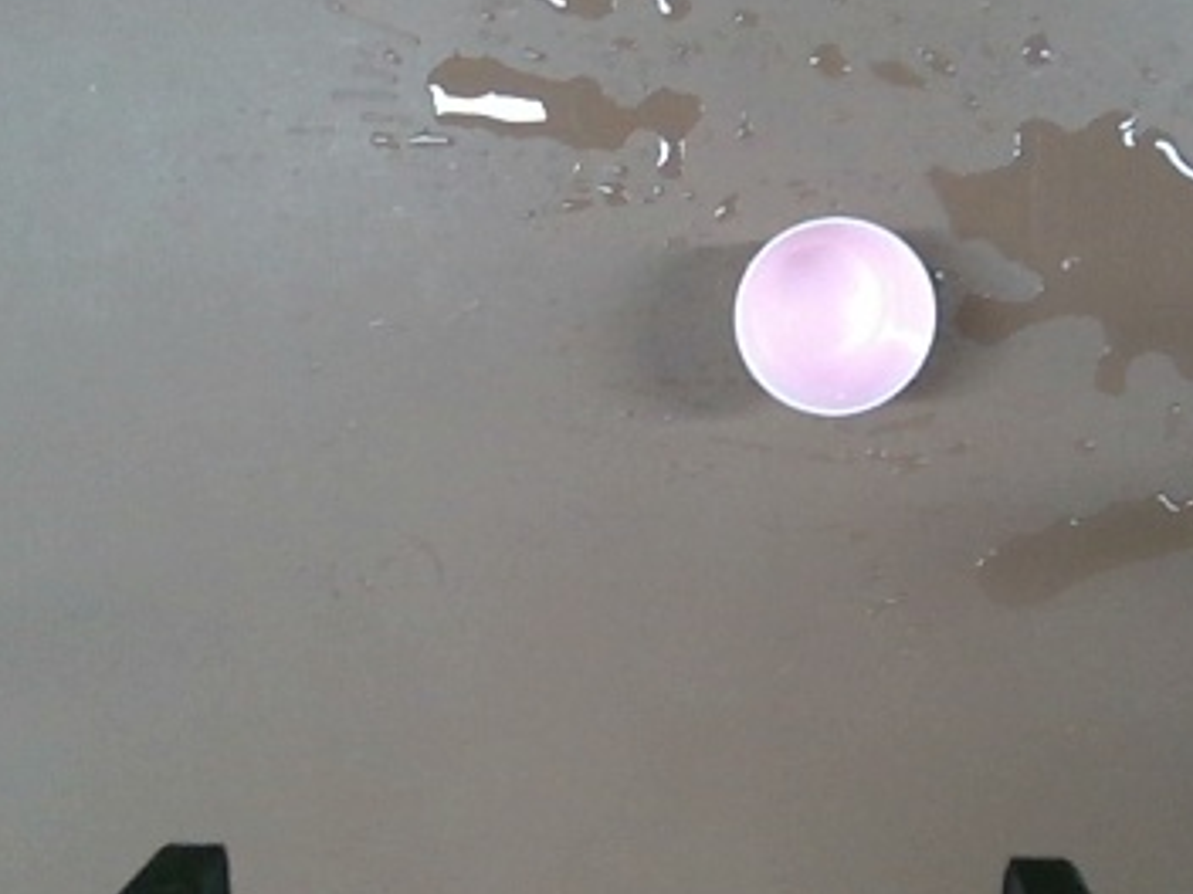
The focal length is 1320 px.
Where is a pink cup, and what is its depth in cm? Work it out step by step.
Position in the image: (838, 316)
Opposite edges: (737, 316), (933, 316)
Span in the image = 933 - 737 = 196 px
Actual span ≈ 7.7 cm
Distance = focal length * actual span / span in the image = 1320 * 7.7 / 196 = 51.9 cm
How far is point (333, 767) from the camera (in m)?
0.63
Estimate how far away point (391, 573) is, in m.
0.62
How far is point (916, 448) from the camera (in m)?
0.60
